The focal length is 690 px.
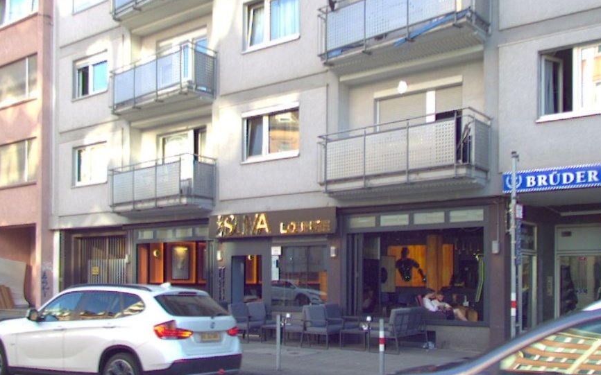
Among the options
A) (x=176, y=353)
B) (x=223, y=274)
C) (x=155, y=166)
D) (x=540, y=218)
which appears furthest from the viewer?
(x=155, y=166)

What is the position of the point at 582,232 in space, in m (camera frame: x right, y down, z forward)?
(6.43, 1.03, 16.41)

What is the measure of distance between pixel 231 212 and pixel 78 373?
9.63 m

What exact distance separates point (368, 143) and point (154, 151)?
8.36 m

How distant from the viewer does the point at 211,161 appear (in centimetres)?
1927

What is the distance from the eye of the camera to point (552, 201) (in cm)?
1530

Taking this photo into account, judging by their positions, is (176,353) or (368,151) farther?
(368,151)

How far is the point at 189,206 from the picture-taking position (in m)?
17.9

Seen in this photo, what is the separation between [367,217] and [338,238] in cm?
82

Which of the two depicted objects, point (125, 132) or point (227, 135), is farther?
point (125, 132)

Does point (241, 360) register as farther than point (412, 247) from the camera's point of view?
No

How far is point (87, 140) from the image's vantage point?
22084mm

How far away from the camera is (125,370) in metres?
8.36

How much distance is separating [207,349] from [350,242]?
873 cm

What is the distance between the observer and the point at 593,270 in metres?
19.4

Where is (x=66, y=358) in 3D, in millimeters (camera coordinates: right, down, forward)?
(-3163, 2225, 8971)

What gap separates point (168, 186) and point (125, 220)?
10.6 ft

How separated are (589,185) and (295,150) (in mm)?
6870

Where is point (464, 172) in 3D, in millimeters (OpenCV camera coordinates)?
(3060, -243, 13439)

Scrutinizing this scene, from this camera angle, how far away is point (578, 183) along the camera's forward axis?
42.8 feet

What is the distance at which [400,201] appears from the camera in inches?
602

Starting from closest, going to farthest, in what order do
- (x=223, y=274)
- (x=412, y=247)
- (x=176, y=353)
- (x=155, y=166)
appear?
(x=176, y=353) < (x=223, y=274) < (x=155, y=166) < (x=412, y=247)

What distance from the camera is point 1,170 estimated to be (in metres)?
25.0
